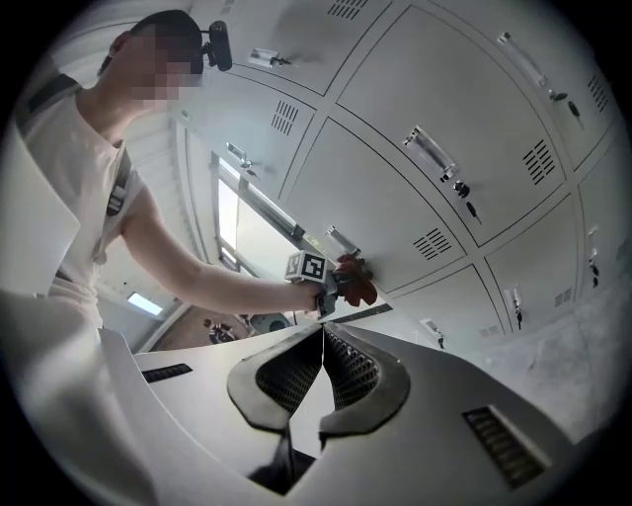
estimated depth of the cloth at (x=356, y=279)	15 inches
the door at (x=371, y=185) depth (from camera)	10 inches
which farther the spot at (x=407, y=211) or the spot at (x=225, y=191)	the spot at (x=225, y=191)
